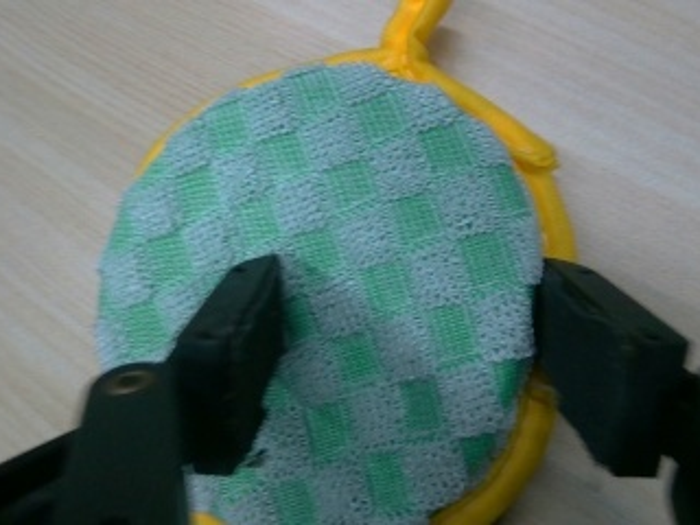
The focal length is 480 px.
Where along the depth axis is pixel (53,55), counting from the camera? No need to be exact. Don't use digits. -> one hundred sixty-five millimetres
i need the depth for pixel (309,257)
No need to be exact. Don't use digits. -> ninety-nine millimetres
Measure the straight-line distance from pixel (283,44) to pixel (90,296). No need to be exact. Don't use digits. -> ninety-six millimetres
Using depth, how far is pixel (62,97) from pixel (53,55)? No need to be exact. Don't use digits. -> seventeen millimetres
